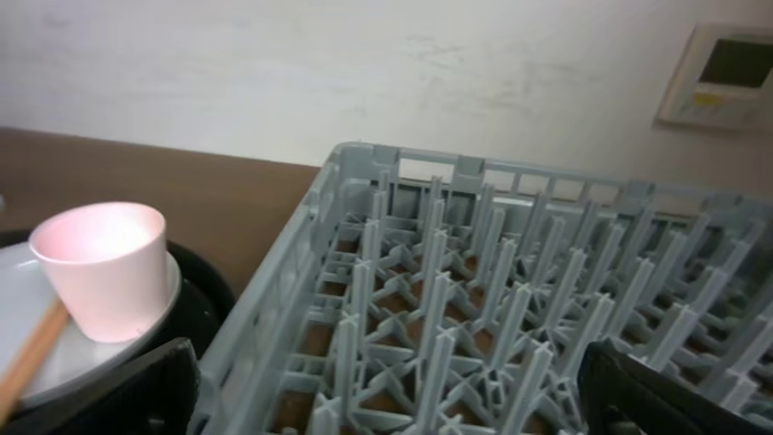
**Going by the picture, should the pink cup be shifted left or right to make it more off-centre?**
Left

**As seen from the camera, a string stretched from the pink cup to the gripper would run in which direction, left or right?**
Right

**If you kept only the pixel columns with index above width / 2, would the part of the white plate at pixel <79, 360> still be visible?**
No

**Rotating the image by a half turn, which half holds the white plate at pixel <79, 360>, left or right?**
Right

